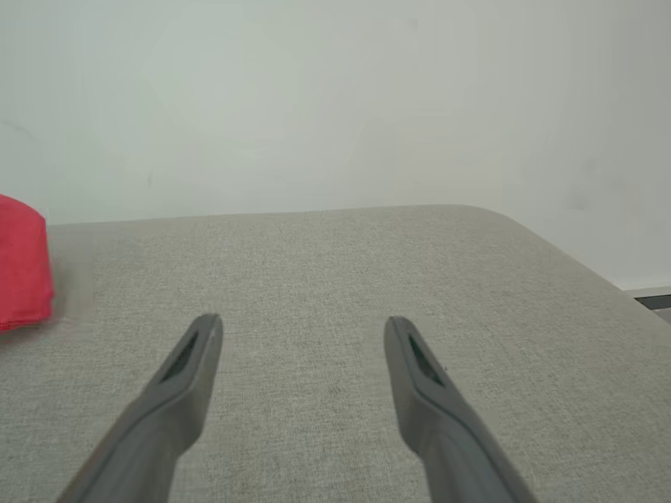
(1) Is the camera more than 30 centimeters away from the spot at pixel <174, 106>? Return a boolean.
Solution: True
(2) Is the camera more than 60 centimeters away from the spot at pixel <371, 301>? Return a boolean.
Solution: False
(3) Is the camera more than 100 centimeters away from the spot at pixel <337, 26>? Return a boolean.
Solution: False
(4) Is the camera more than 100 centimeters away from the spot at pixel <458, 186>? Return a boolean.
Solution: False
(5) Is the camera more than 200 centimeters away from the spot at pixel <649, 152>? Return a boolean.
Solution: False
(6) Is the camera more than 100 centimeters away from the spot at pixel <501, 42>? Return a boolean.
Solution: False
